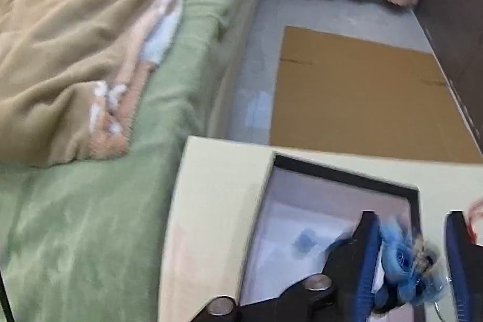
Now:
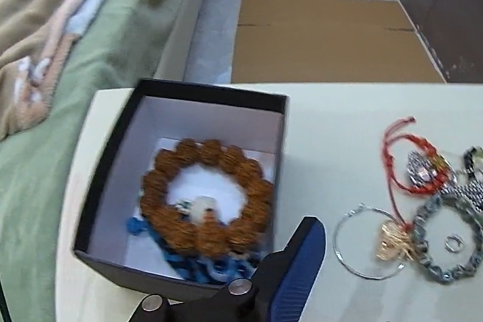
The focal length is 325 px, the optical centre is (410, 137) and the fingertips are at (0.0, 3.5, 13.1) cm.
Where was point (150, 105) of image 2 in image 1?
[277, 176]
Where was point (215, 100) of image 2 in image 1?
[331, 177]
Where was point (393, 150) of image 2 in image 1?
[475, 226]
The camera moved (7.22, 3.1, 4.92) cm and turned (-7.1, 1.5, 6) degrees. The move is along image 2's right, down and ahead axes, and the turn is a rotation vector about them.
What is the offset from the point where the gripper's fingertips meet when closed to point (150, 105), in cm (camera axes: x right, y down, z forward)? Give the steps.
Same point in image 1: (277, 176)
Lens distortion: too large to triangulate
Depth by eye ≈ 15.8 cm
Right of the camera ≈ -16.6 cm
Down from the camera ≈ -2.0 cm
Offset = (right, down, depth) - fingertips = (-16.6, -2.0, 15.8) - (0.0, 3.5, 13.1) = (-16.6, -5.5, 2.7) cm
Between the fingers? no
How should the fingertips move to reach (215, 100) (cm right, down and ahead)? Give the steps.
Same point in image 1: (331, 177)
Lens distortion: too large to triangulate
Depth by eye ≈ 17.0 cm
Right of the camera ≈ -11.8 cm
Down from the camera ≈ -2.2 cm
Offset = (right, down, depth) - fingertips = (-11.8, -2.2, 17.0) - (0.0, 3.5, 13.1) = (-11.8, -5.7, 3.9) cm
Between the fingers? no
